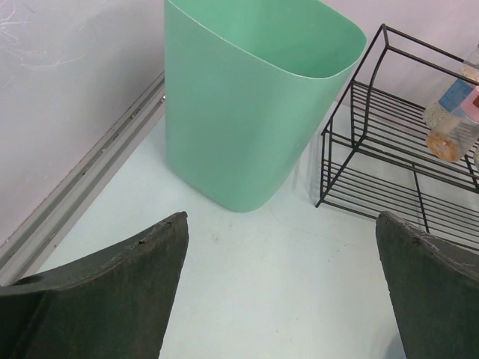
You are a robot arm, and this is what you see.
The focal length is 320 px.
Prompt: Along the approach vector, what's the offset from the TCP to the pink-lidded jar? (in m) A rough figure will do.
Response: 0.28

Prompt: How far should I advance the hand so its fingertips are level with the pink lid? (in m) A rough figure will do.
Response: 0.29

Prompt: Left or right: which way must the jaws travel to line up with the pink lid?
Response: right

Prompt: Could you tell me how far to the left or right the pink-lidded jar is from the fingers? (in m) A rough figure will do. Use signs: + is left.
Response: -0.26

